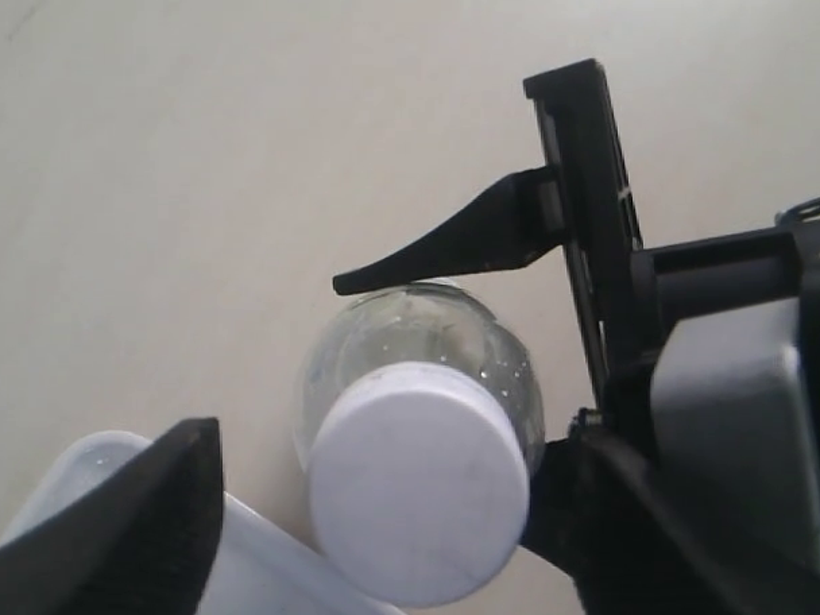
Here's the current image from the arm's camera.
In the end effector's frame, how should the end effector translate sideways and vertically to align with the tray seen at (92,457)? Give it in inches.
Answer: 5.9 inches left and 4.8 inches down.
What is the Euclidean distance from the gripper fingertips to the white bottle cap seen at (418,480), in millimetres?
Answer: Roughly 7 millimetres.
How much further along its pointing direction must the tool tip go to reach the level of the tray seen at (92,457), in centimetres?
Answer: Roughly 18.2 centimetres.
